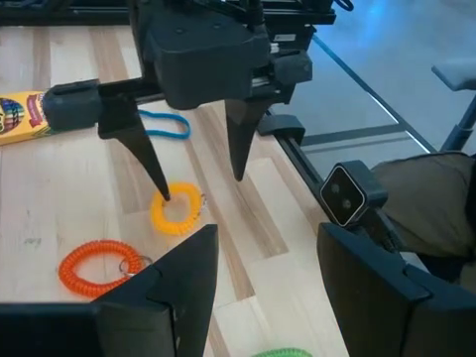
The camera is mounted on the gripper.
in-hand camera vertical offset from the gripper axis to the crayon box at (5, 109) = 14 mm up.
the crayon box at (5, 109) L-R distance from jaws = 252 mm to the left.
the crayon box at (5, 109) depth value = 322 mm.
